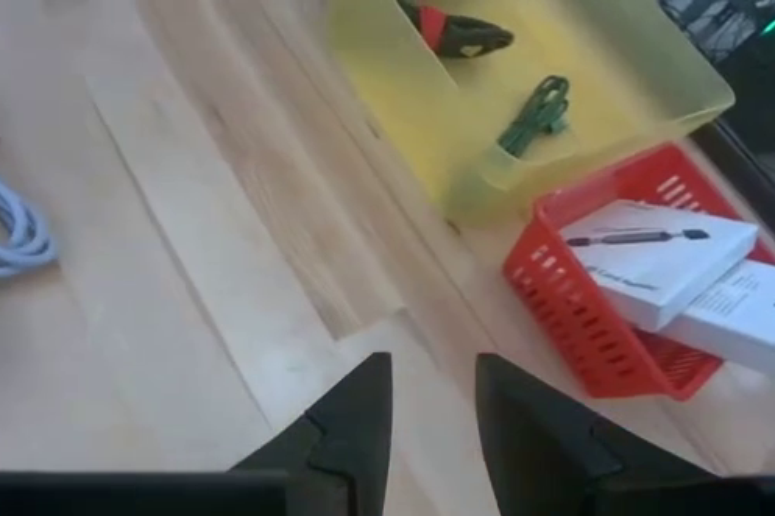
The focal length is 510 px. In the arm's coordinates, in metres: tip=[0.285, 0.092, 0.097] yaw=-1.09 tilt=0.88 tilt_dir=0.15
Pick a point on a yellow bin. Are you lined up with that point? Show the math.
Yellow bin: pixel (651, 91)
Where the gripper would land, going straight down: (305, 449)
Error right in the picture ~ 0.267 m
Error up in the picture ~ 0.300 m
Picture right, in the arm's axes = (cos(yaw), sin(yaw)) = (cos(-1.09), sin(-1.09)) = (0.462, -0.887)
Picture up, in the arm's axes = (-sin(yaw), cos(yaw)) = (0.887, 0.462)
Move = error right * picture right + error up * picture up = 0.267 * (0.462, -0.887) + 0.300 * (0.887, 0.462) = (0.389, -0.098) m
New position = tip + move = (0.285, 0.092) + (0.389, -0.098) = (0.674, -0.006) m
Length of the move = sqrt(0.389**2 + (-0.098)**2) = 0.401 m
Lined up (within 0.02 m)? 0.401 >= 0.02, so no
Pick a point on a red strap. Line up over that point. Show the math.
Red strap: pixel (435, 30)
Where the gripper would land, going straight down: (305, 449)
Error right in the picture ~ 0.063 m
Error up in the picture ~ 0.268 m
Picture right, in the arm's axes = (cos(yaw), sin(yaw)) = (cos(-1.09), sin(-1.09)) = (0.462, -0.887)
Picture up, in the arm's axes = (-sin(yaw), cos(yaw)) = (0.887, 0.462)
Move = error right * picture right + error up * picture up = 0.063 * (0.462, -0.887) + 0.268 * (0.887, 0.462) = (0.267, 0.068) m
New position = tip + move = (0.285, 0.092) + (0.267, 0.068) = (0.552, 0.160) m
Length of the move = sqrt(0.267**2 + 0.068**2) = 0.276 m
Lined up before the move (within 0.02 m)? 0.276 >= 0.02, so no
